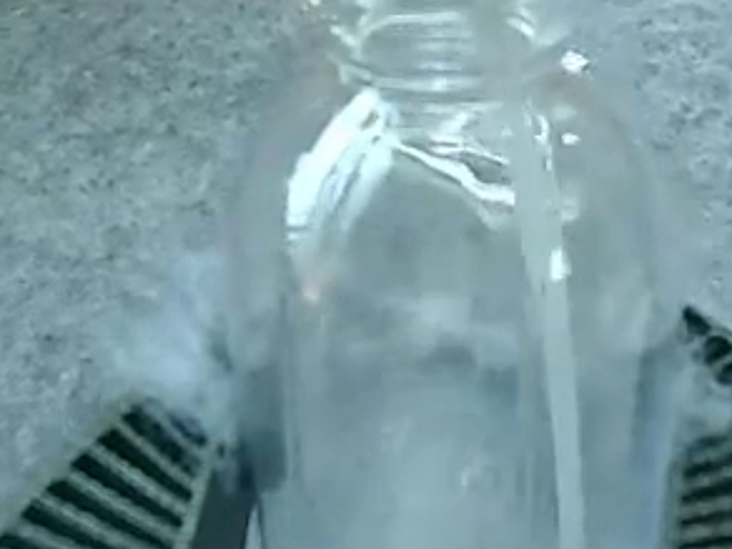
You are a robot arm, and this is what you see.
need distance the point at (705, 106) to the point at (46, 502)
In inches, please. Roughly 9.2 in
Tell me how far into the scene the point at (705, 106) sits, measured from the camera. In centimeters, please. Roughly 29.5 cm
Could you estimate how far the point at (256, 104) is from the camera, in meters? Roughly 0.302 m
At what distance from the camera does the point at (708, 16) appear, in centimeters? Roughly 32.0 cm
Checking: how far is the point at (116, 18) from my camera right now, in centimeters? Roughly 33.0 cm
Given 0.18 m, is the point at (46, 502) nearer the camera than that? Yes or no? Yes
